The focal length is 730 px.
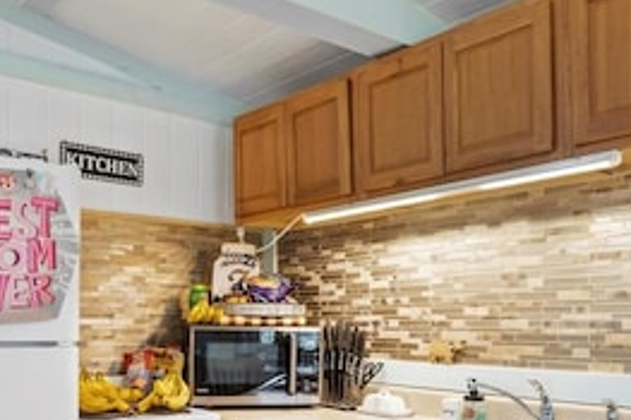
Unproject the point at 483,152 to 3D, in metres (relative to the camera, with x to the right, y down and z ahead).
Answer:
(0.49, -0.16, 2.18)

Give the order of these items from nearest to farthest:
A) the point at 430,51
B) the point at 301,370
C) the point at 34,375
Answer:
1. the point at 34,375
2. the point at 430,51
3. the point at 301,370

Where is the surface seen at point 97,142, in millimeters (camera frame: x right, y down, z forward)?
(-874, -254, 2947)

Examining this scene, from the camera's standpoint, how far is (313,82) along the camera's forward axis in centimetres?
321

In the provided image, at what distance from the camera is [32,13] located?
282cm

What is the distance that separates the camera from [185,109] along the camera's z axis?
322cm

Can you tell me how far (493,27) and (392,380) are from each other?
1.35m

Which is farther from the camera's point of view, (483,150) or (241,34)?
(241,34)

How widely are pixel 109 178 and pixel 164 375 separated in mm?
828

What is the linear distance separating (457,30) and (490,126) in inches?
13.2

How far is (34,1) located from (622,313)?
7.52 ft

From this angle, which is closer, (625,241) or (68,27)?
(625,241)

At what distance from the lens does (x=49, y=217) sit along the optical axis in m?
2.04

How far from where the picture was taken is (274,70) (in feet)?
10.3

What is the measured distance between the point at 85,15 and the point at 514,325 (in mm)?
1924

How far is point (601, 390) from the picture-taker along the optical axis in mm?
2132

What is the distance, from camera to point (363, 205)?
2637mm

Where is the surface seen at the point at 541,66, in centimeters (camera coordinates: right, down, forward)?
(61, -38, 207)

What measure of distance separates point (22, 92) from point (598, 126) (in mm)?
2030

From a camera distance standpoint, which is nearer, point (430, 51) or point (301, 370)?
point (430, 51)

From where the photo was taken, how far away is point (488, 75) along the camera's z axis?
2.21 m

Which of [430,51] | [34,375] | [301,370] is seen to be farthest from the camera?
[301,370]

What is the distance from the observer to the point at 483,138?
86.3 inches
